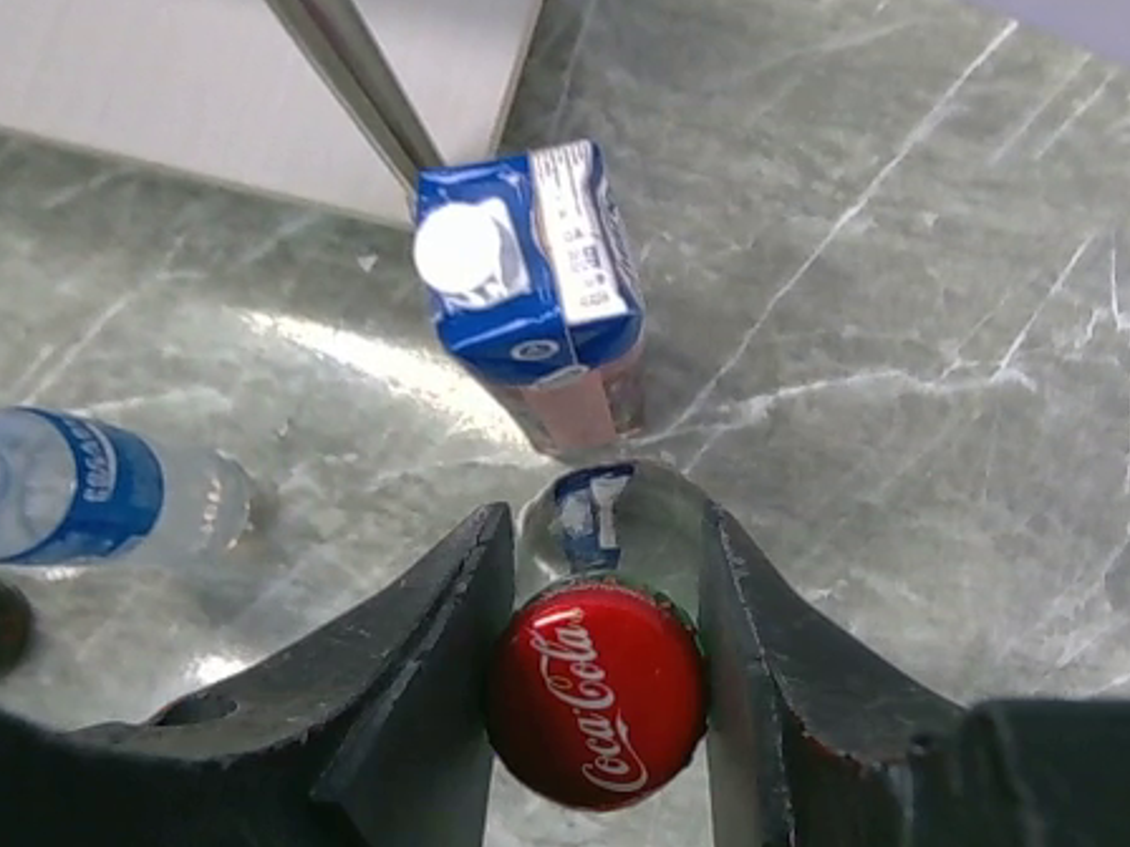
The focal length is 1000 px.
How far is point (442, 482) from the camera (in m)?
0.54
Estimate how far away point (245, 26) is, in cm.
52.0
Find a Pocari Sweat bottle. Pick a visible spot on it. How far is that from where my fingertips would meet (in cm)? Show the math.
Where the fingertips would meet: pixel (603, 526), depth ≈ 14.9 cm
Pocari Sweat bottle: pixel (23, 485), depth ≈ 37.0 cm
Forward = object depth − fingertip depth = 37.0 − 14.9 = 22.1 cm
Right of the fingertips ≈ -22.6 cm
Down from the fingertips ≈ 1.2 cm
Distance = √(forward² + right² + down²) = √(22.1² + (-22.6)² + 1.2²) = 31.6 cm
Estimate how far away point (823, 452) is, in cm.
53.7
